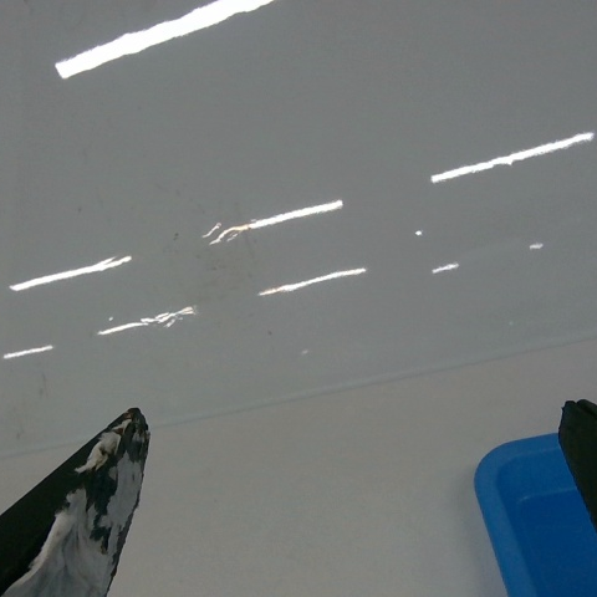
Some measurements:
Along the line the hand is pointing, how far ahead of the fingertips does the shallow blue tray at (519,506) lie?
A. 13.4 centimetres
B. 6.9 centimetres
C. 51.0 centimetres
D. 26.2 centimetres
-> A
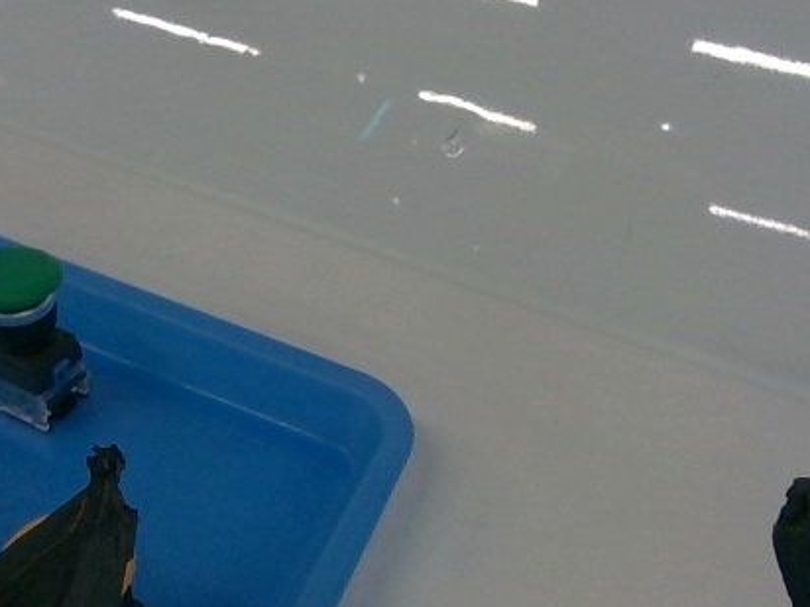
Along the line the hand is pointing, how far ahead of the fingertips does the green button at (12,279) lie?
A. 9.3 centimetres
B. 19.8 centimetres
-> B
